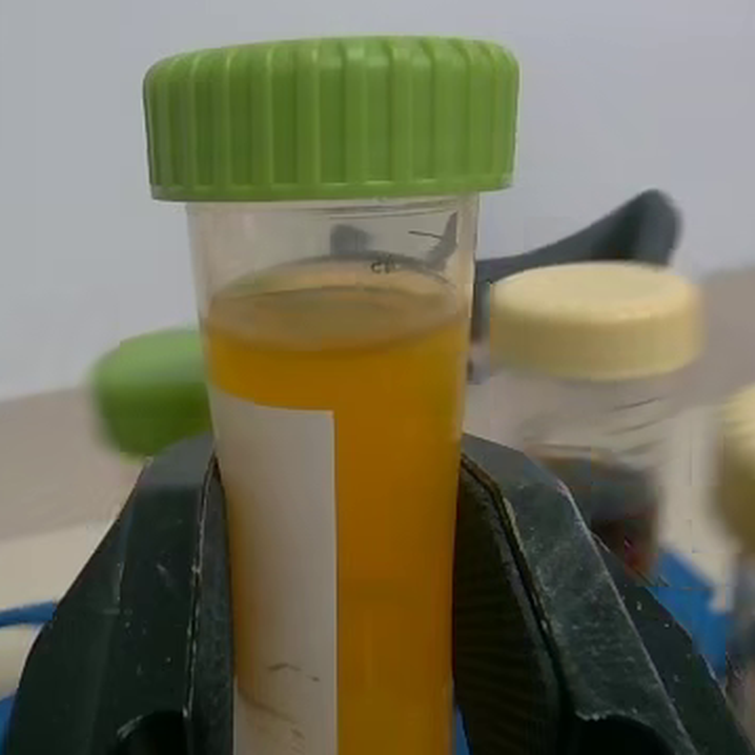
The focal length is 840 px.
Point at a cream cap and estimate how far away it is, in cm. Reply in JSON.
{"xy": [583, 320], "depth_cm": 13.9}
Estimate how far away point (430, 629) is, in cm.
8.2
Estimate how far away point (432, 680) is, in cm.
8.4
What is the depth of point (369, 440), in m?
0.073
